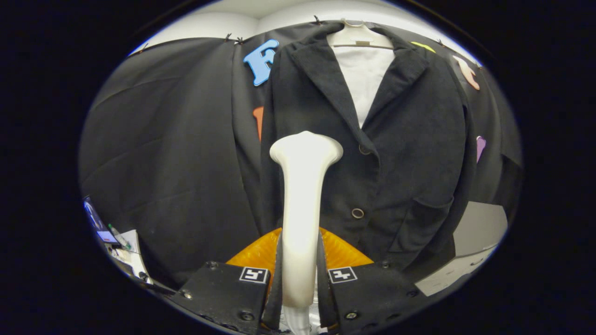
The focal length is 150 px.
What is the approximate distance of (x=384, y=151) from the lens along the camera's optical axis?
0.660 feet

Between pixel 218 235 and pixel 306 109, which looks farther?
pixel 218 235

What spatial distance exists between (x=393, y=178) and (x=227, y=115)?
2.876ft

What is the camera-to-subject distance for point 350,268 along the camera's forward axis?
0.209ft

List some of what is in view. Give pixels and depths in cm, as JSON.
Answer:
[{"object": "steamer", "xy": [301, 204], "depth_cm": 12.5}, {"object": "dark jacket", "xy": [400, 153], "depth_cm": 19.0}, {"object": "pocket", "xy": [419, 223], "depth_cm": 18.9}]

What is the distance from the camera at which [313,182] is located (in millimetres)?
138

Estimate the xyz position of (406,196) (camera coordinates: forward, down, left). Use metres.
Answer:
(0.197, 0.050, -0.170)

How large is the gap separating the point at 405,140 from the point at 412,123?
3.3cm

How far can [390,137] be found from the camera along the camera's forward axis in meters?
0.191

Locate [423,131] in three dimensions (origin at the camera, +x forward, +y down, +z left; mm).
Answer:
(162, -66, -182)

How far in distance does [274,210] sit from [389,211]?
0.878ft

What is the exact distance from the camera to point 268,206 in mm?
366

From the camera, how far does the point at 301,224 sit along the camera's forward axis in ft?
0.378

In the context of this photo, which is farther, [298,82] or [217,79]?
[217,79]

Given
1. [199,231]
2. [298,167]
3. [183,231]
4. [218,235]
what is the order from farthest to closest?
[218,235], [199,231], [183,231], [298,167]

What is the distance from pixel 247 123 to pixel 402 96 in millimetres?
784

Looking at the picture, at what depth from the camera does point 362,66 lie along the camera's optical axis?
0.577 feet

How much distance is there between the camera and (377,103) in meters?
0.179
